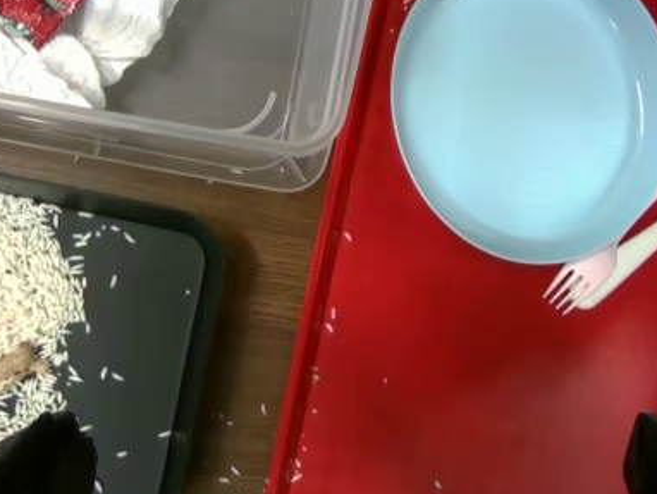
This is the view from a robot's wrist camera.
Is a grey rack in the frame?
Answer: no
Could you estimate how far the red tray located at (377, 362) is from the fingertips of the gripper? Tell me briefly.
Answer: 8.9 in from the fingertips.
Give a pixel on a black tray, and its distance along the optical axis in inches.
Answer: (162, 329), 11.4 in
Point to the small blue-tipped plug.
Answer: I'd need a view that shows the small blue-tipped plug, and this one doesn't.
